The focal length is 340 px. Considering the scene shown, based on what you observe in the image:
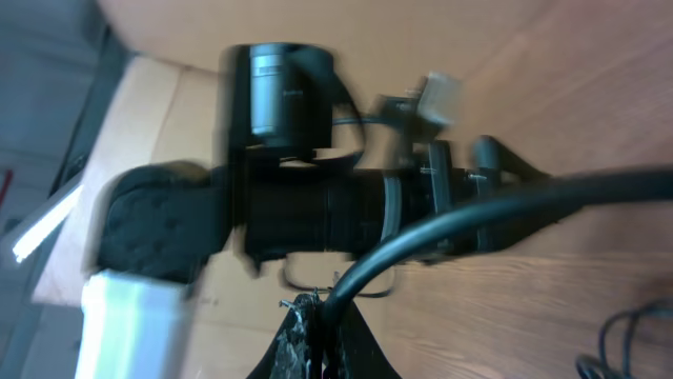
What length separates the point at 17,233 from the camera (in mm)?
2926

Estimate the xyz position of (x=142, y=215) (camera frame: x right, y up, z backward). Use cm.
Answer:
(-10.1, -1.5, -18.0)

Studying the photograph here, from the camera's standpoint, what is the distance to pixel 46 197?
10.955ft

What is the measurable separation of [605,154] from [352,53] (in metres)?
0.486

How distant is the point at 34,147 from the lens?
3241mm

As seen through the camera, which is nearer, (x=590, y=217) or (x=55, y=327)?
(x=590, y=217)

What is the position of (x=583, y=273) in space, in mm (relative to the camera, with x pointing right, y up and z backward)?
(281, -96, -380)

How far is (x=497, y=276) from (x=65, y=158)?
4.260 metres

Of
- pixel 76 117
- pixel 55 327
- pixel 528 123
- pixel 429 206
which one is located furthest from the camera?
pixel 76 117

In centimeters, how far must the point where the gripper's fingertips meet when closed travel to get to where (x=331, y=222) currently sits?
11.0

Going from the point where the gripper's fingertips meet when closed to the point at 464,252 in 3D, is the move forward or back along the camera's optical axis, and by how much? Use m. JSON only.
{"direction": "forward", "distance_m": 0.089}

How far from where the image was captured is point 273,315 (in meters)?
0.860

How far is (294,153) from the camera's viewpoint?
0.652 feet

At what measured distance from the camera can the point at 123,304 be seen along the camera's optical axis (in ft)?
0.622

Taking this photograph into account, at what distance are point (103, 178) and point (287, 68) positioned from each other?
0.916 m

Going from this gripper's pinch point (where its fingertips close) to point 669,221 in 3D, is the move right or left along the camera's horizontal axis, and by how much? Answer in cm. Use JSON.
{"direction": "right", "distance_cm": 30.6}

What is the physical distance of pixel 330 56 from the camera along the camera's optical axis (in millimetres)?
199

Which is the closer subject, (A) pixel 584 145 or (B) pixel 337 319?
(B) pixel 337 319

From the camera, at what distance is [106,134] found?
929mm

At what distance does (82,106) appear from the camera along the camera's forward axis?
11.828 feet

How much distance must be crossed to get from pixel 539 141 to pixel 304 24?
0.461 metres

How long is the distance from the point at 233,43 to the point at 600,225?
749 millimetres

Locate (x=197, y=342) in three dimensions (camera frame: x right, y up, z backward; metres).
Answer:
(-0.335, -0.380, -0.830)

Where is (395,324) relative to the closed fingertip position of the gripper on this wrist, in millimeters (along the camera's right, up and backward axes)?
(154, -304, -744)

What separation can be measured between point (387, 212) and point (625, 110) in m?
0.339

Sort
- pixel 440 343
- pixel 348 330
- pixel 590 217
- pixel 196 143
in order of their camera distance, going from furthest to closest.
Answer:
pixel 196 143, pixel 440 343, pixel 590 217, pixel 348 330

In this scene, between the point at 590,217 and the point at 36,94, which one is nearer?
the point at 590,217
